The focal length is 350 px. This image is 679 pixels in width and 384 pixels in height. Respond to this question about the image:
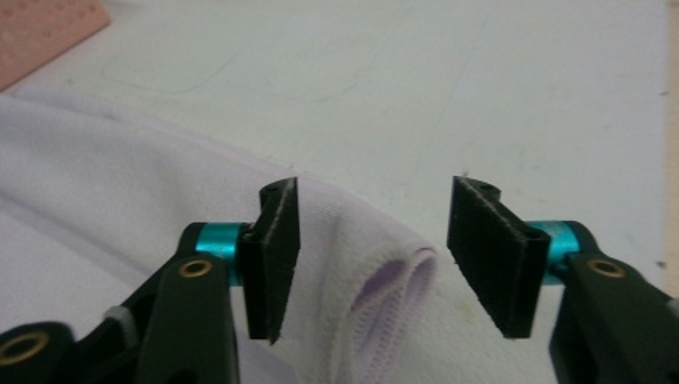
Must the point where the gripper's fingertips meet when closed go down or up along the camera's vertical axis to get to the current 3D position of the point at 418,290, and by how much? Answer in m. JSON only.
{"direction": "down", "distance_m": 0.038}

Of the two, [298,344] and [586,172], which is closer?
[298,344]

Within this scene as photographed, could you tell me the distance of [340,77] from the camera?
280 millimetres

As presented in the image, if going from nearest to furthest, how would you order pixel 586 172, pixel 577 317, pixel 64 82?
pixel 577 317, pixel 586 172, pixel 64 82

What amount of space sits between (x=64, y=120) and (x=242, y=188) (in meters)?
0.15

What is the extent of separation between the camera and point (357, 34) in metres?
0.32

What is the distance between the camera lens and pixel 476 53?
0.890ft

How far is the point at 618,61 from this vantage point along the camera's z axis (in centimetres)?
24.1

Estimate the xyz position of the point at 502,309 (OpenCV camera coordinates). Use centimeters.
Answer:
(3.6, 2.6, 7.6)

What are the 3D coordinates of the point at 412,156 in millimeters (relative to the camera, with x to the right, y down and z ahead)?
(46, -22, 218)

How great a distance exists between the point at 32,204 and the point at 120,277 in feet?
0.31

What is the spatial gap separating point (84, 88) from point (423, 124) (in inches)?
13.06

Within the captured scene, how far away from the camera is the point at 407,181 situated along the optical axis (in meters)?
0.21

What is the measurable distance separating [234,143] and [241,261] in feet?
0.64

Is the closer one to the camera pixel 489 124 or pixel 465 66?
pixel 489 124

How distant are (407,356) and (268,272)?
104 mm

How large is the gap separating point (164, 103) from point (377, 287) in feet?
0.90

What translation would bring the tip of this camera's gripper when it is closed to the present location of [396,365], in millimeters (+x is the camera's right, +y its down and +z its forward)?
(15, 67, 34)

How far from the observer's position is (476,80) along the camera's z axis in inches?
9.91

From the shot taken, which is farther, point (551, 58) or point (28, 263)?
point (551, 58)

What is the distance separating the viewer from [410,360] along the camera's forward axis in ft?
0.48

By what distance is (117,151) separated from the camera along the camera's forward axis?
0.659 ft

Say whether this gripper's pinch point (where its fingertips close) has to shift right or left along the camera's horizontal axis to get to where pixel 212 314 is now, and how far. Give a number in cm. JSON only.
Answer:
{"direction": "left", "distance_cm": 2.9}

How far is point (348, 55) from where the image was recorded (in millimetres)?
299

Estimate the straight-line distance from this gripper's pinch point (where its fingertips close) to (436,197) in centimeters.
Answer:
9.6

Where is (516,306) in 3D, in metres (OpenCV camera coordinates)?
(0.037, 0.024, 0.072)

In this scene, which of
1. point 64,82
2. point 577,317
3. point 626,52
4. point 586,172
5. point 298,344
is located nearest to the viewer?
point 577,317
